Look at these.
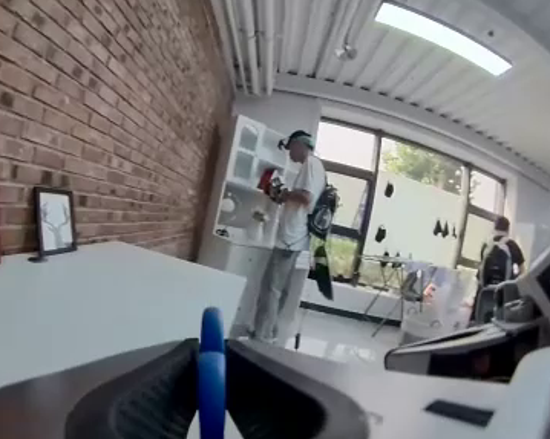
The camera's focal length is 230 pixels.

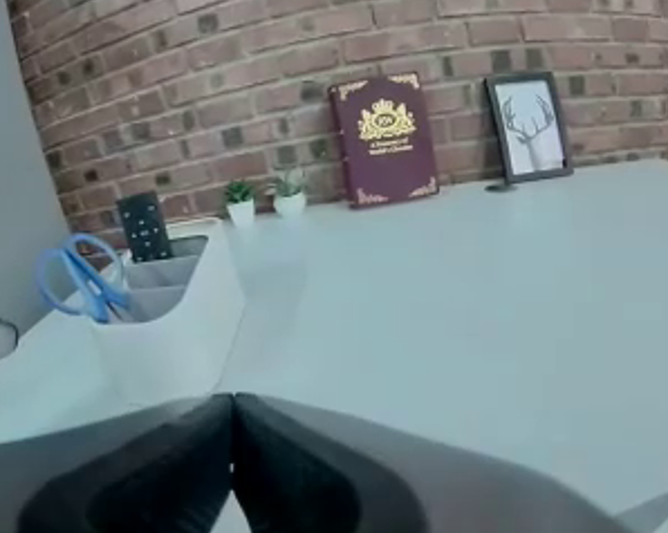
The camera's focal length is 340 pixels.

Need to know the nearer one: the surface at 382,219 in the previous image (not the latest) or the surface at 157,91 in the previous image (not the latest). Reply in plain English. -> The surface at 157,91 in the previous image (not the latest), it seems.
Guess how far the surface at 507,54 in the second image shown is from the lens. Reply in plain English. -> I'd say 0.60 m.
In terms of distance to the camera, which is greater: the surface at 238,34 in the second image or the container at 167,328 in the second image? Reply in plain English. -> The surface at 238,34 in the second image is the farther one.
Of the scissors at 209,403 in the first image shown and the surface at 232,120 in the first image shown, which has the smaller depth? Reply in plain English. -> That's the scissors at 209,403 in the first image shown.
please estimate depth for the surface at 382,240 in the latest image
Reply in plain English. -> The depth is 0.50 m.
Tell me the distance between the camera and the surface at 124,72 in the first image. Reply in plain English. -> Looks like 0.72 m.
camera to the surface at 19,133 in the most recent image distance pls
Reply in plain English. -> Close to 0.47 m.
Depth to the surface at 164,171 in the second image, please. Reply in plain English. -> Approximately 0.66 m.
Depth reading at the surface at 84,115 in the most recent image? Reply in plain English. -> Approximately 0.58 m.
